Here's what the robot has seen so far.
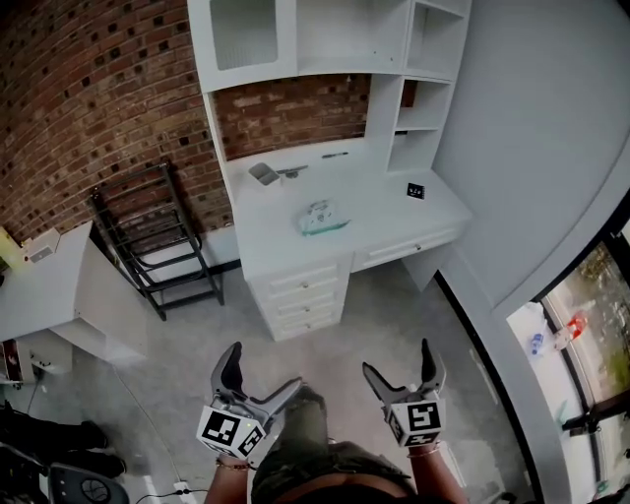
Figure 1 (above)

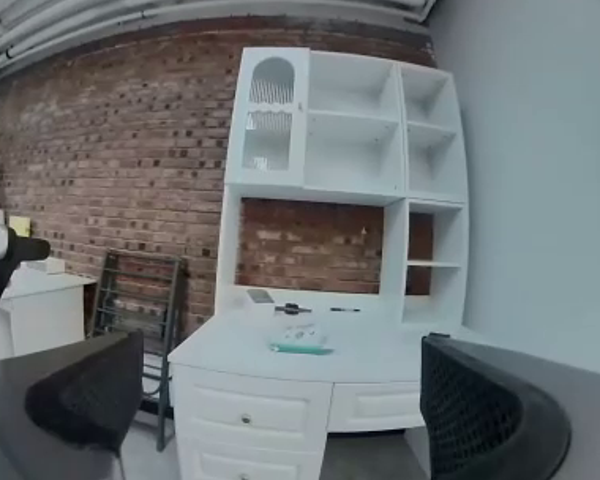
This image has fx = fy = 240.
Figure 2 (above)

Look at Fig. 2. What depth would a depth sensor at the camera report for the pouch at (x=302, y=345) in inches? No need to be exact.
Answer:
The range from the camera to the pouch at (x=302, y=345) is 25 in.
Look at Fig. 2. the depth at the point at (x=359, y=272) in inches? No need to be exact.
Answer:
The distance between the lens and the point at (x=359, y=272) is 48 in.
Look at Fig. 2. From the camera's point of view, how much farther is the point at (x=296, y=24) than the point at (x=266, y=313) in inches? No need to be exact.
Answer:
From the viewpoint, the point at (x=296, y=24) is farther than the point at (x=266, y=313) by approximately 12 in.
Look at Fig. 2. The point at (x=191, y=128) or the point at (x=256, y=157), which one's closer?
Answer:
Of the point at (x=256, y=157) and the point at (x=191, y=128), the shallower in depth is the point at (x=256, y=157).
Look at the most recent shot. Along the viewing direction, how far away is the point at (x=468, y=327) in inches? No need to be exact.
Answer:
The distance between the lens and the point at (x=468, y=327) is 35 in.
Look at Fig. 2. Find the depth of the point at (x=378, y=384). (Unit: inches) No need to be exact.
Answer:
Measured from the camera, the point at (x=378, y=384) is 21 in away.
